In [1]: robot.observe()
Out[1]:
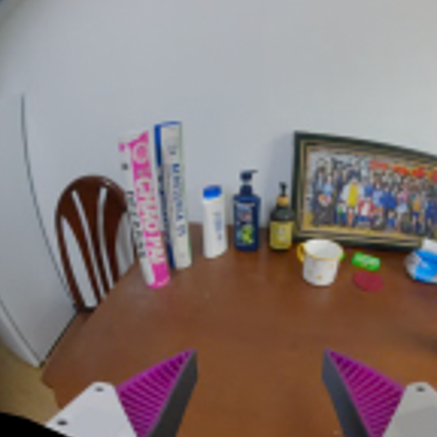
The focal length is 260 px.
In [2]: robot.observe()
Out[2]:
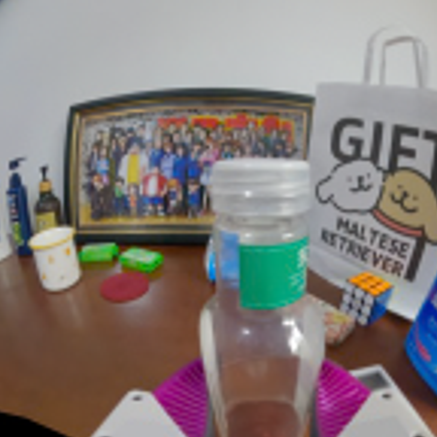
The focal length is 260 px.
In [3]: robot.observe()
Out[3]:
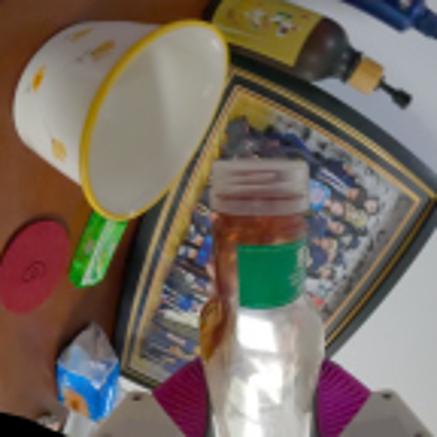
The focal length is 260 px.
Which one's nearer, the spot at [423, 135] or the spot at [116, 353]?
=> spot at [423, 135]
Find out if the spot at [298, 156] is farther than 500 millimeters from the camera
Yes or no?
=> No.
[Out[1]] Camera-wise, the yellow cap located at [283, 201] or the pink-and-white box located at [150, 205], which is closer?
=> pink-and-white box
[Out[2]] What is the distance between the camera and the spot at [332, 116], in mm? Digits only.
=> 391
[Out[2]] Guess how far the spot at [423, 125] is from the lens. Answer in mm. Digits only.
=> 256
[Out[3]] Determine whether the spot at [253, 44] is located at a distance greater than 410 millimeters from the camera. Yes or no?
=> No.
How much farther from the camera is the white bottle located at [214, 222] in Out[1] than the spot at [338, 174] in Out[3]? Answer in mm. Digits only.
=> 439
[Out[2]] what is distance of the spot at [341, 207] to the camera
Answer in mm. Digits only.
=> 396
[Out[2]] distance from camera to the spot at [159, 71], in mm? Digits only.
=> 574
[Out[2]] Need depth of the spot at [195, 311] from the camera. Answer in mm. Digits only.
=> 361
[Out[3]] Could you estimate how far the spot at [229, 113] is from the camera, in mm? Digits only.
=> 287
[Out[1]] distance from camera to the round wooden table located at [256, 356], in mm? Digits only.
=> 448
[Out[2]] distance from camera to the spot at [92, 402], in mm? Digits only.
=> 200
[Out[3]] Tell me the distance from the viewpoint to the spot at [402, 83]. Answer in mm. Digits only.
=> 271
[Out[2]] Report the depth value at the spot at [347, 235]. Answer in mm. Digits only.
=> 390
